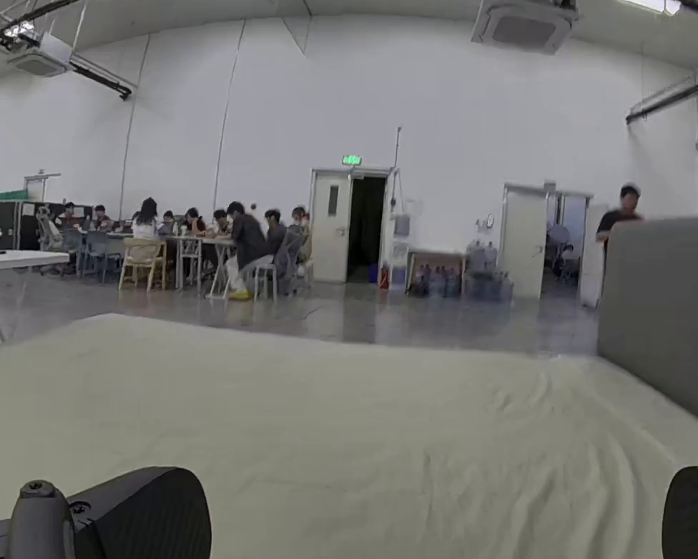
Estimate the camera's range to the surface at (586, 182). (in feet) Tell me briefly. 22.2 ft.
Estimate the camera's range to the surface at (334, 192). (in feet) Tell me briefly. 24.7 ft.
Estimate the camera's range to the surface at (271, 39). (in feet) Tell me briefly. 24.2 ft.
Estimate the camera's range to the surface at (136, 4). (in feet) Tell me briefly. 21.1 ft.
